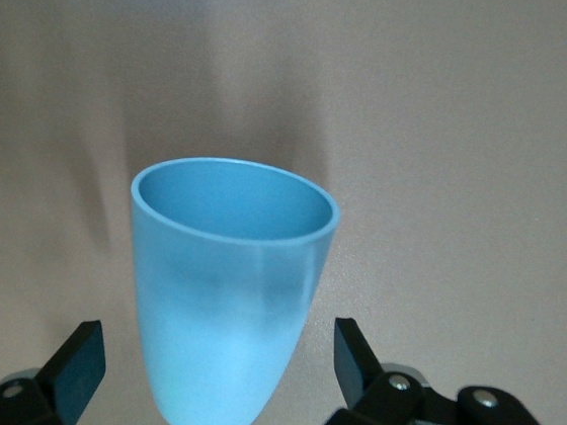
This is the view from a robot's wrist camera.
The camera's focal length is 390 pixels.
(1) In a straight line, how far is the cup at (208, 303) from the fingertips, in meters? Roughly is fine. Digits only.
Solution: 0.05
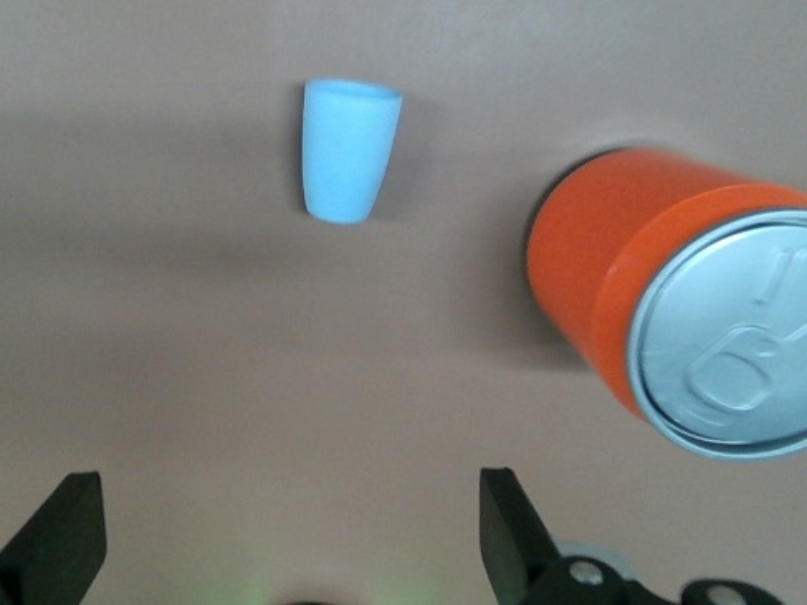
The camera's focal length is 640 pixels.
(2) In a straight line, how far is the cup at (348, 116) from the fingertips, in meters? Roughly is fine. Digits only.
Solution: 0.36
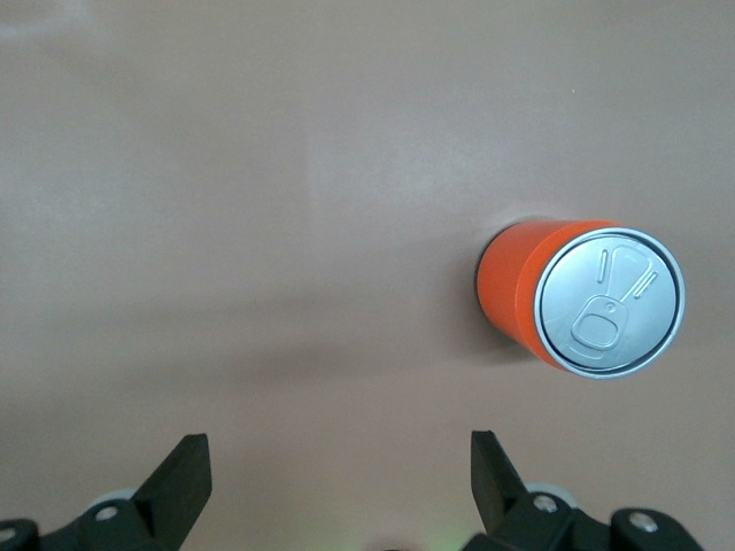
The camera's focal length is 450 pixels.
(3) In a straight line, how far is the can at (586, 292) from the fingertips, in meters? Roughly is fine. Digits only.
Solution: 0.39
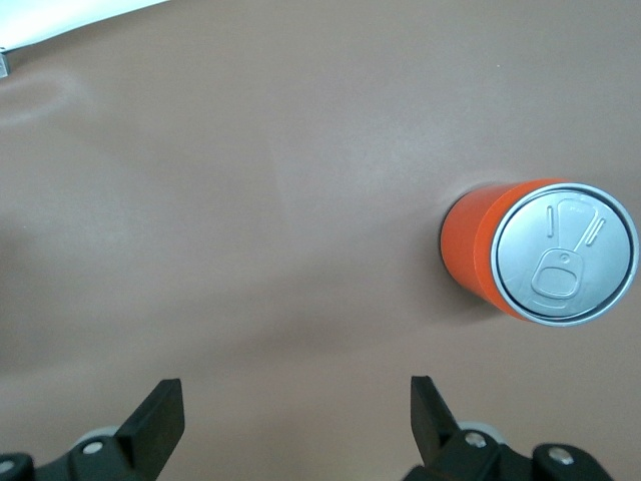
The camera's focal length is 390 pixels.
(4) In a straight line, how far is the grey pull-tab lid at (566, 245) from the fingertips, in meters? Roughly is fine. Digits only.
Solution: 0.40
